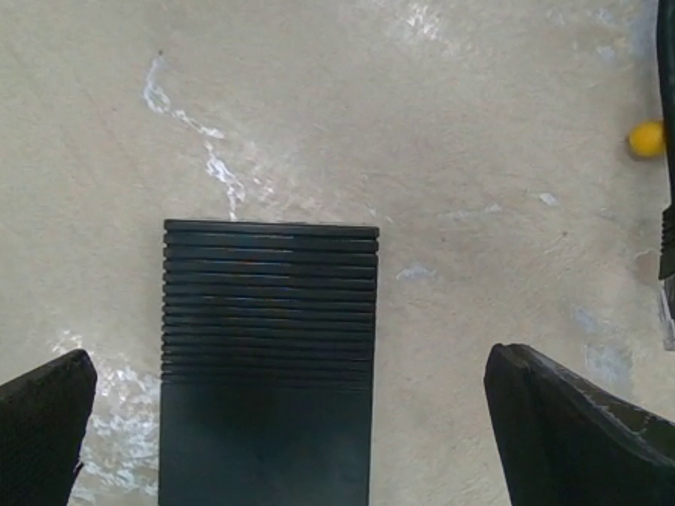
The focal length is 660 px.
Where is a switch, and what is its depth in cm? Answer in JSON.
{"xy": [269, 319], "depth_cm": 19.7}
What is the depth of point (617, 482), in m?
0.092
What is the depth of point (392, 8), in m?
0.220
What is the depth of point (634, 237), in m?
0.222
